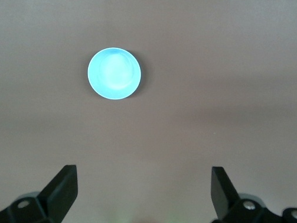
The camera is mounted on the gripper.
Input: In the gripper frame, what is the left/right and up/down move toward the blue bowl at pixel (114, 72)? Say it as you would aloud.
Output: ninety-nine millimetres left and fifty-one millimetres up
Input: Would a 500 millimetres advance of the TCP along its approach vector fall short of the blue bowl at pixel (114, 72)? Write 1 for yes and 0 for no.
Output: 0
